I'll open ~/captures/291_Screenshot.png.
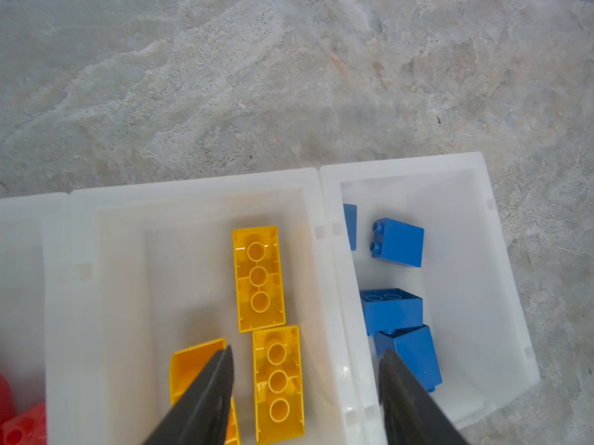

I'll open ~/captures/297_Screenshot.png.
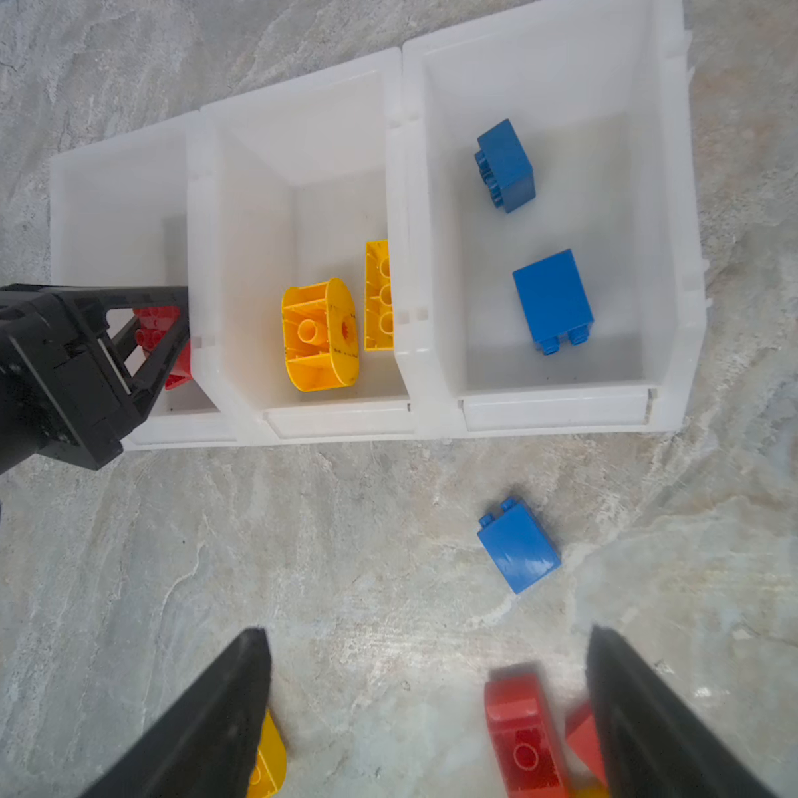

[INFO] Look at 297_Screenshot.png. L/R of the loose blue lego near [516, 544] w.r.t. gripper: right
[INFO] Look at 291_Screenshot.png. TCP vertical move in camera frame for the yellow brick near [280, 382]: down
